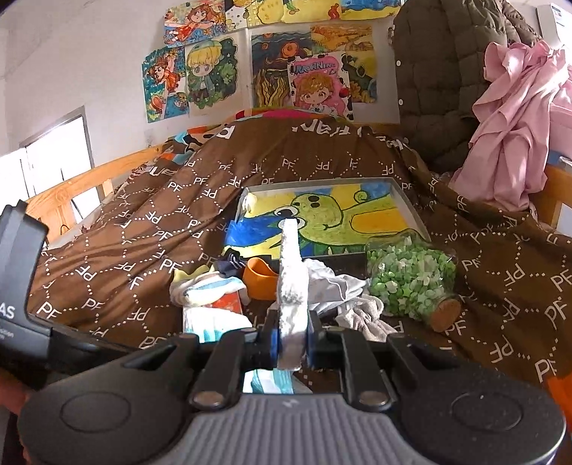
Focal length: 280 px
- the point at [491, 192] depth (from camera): 43 cm
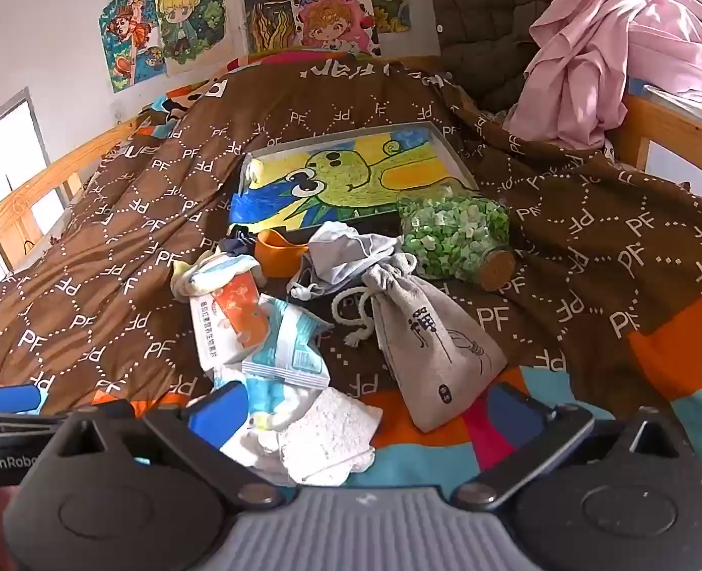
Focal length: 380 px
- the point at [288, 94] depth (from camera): 74 cm
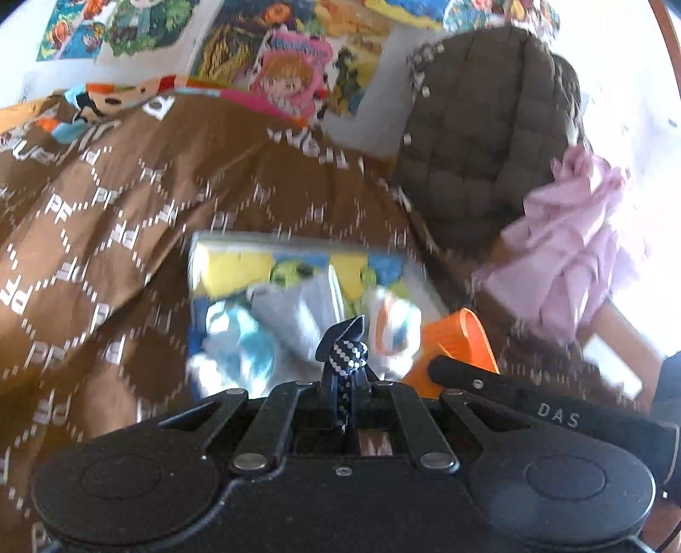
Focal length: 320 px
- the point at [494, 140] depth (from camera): 63 cm
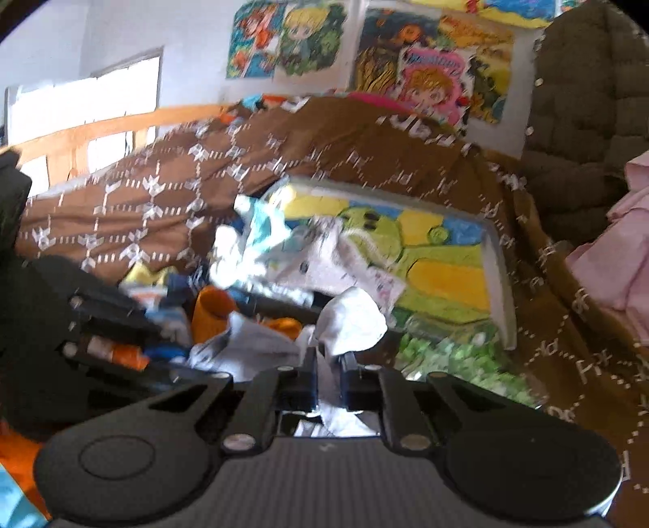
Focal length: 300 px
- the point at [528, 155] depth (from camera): 57 cm
